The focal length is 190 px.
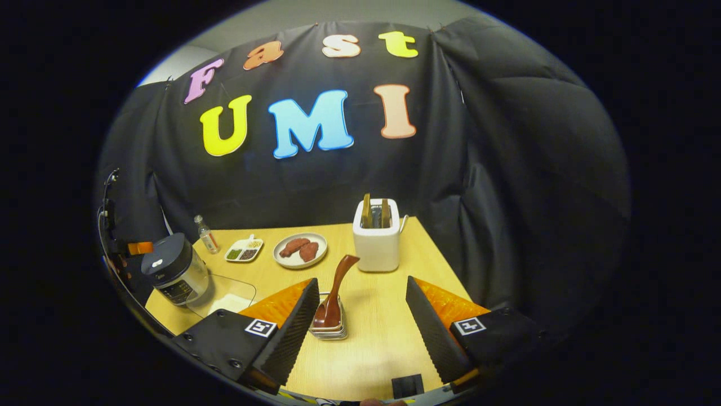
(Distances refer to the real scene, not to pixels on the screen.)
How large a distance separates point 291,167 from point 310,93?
411mm

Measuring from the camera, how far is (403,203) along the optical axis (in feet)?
3.132

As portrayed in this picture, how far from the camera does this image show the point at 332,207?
90.3 cm

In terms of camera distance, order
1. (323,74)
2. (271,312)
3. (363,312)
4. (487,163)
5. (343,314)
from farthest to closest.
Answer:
(487,163) → (323,74) → (363,312) → (343,314) → (271,312)

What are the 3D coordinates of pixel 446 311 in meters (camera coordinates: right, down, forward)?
(0.052, 0.072, 0.085)

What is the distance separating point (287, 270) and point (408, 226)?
52.5 centimetres

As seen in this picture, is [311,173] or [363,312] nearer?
[363,312]

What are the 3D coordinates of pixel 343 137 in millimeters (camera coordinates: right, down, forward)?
(-80, -359, 774)

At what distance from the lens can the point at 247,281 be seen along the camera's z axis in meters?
0.478

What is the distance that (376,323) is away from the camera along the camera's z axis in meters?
0.332

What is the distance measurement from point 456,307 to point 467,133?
3.197 ft

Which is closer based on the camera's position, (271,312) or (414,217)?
(271,312)

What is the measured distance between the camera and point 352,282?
1.569 ft

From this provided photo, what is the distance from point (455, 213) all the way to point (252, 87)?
1.303m

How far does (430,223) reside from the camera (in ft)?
3.186

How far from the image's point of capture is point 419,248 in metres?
0.604

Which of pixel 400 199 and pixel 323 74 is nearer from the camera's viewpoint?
pixel 323 74

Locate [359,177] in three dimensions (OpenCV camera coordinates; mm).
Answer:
(-9, -159, 863)

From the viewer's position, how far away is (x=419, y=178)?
0.908m

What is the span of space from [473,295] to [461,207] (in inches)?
21.79

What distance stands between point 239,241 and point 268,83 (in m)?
0.879

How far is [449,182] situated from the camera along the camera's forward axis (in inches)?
34.72

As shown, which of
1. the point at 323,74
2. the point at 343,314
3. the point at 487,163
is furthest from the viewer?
the point at 487,163
